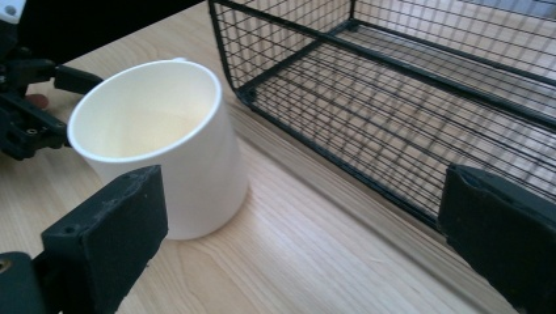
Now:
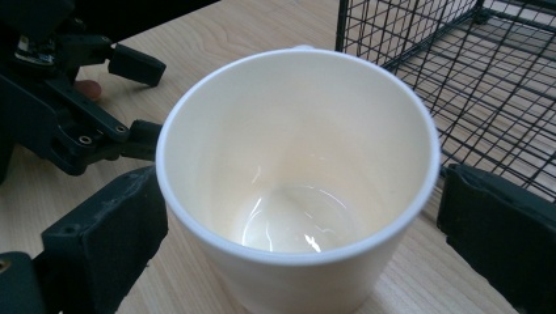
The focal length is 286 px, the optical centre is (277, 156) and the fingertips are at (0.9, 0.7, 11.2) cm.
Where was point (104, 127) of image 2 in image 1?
[46, 124]
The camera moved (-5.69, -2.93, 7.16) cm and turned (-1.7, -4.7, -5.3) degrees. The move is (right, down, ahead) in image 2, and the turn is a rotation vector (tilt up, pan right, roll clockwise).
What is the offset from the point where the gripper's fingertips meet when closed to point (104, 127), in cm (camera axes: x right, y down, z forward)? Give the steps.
Match in image 1: (46, 124)
Lens distortion: small
Without the rotation = (46, 124) rotated by (1.7, 4.7, 5.3) degrees = (85, 98)
Shift in y = 98 - 127 = -29 px
Pixels from centre = 98 - 156 = -58 px
Depth = (focal length * move down - pixels from centre * move ahead) / shift = (286 * (-2.93) - (-58) * 7.16) / (-29) = (-837.98 - (-415.28)) / (-29) = -422.7 / (-29) = 14.6 cm
Right of the camera = (x - centre x) * depth / focal length = (104 - 277) * 14.6 / 286 = -8.8 cm
Down from the camera = (y - centre y) * depth / focal length = (127 - 156) * 14.6 / 286 = -1.5 cm
From the fingertips = (right, down, depth) - fingertips = (-8.8, -1.5, 14.6) - (0.9, 0.7, 11.2) = (-9.7, -2.2, 3.4) cm
Would the fingertips close on that exact spot? no
